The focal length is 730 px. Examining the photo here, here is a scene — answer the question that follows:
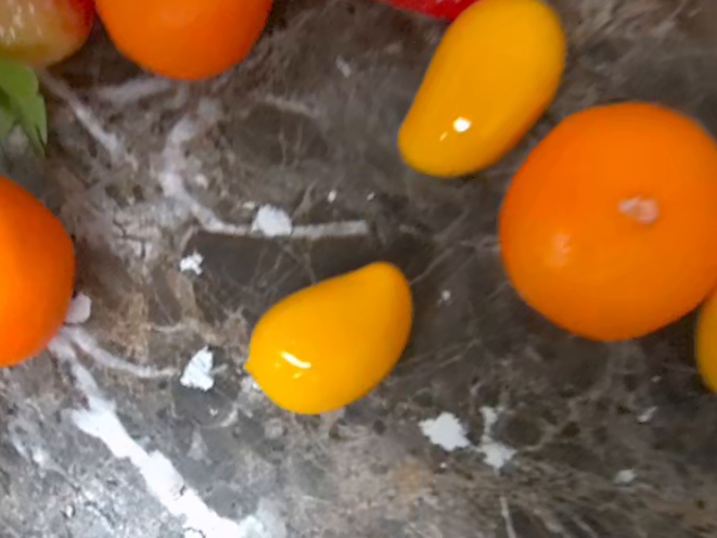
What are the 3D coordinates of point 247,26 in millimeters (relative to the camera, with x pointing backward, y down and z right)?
(-172, -50, -26)

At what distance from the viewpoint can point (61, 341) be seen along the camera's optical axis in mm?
189

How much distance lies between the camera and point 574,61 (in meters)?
0.175

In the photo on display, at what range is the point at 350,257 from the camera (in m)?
0.179

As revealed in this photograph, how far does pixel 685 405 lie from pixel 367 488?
7.3 cm

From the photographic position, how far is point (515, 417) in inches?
6.60

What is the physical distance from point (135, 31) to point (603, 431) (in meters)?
0.134

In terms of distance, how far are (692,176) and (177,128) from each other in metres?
0.119

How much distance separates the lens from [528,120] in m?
0.160

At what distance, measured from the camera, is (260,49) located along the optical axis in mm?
188

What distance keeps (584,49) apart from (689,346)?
0.218 ft

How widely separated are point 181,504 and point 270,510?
0.078ft

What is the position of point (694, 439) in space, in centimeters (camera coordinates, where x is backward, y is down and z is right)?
(-16.1, 3.6, 7.3)

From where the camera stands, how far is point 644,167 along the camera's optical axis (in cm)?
14.0

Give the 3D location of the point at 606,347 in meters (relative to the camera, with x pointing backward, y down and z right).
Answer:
(-0.166, 0.018, 0.055)

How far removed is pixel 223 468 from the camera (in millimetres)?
178

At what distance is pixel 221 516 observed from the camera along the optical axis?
0.579ft
